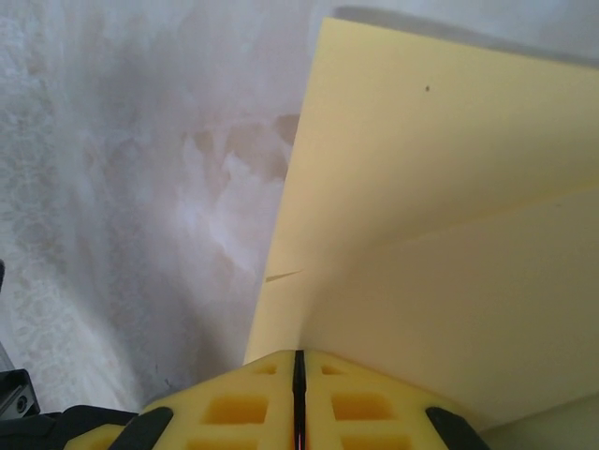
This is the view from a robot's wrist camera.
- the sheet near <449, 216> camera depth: 6.5 centimetres
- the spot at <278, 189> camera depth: 9.3 centimetres
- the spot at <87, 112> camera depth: 16.9 centimetres
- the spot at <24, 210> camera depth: 27.9 centimetres
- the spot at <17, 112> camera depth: 25.2 centimetres
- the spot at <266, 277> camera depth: 10.1 centimetres
